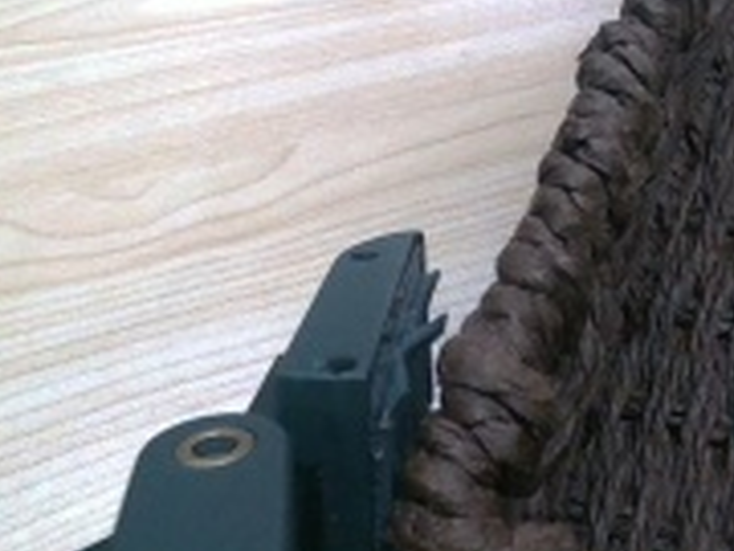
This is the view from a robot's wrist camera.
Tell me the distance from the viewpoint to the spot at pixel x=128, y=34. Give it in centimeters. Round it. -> around 27 centimeters
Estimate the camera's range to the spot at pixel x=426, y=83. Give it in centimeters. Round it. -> around 24 centimeters
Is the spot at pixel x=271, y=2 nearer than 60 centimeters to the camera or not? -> yes
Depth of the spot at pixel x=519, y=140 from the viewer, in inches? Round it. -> around 9 inches
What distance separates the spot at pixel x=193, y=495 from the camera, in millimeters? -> around 72 millimeters
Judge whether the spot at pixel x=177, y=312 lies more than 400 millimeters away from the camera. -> no
